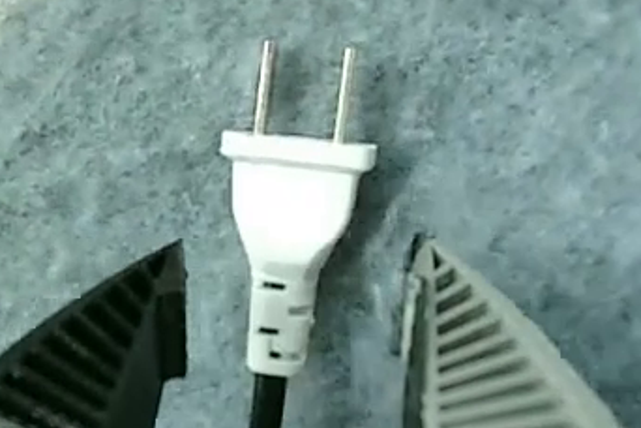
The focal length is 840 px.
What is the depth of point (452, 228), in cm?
14.4
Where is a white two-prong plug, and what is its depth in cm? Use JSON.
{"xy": [295, 184], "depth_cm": 13.3}
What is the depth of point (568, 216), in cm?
14.2
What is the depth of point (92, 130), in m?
0.145
